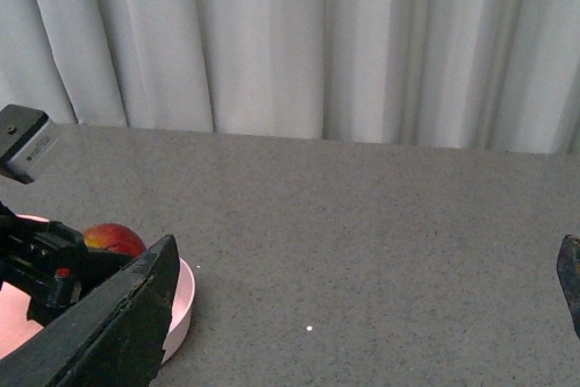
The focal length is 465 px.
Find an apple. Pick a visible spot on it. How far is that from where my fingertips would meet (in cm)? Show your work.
Where the fingertips would meet: pixel (357, 247), depth ≈ 10.0 cm
Apple: pixel (115, 237), depth ≈ 38.6 cm
Forward = object depth - fingertip depth = 38.6 - 10.0 = 28.6 cm
Right of the fingertips ≈ -18.0 cm
Down from the fingertips ≈ 5.7 cm
Distance = √(forward² + right² + down²) = √(28.6² + (-18.0)² + 5.7²) = 34.3 cm
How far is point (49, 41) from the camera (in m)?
0.68
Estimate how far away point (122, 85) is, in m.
0.73
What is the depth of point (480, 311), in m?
0.44
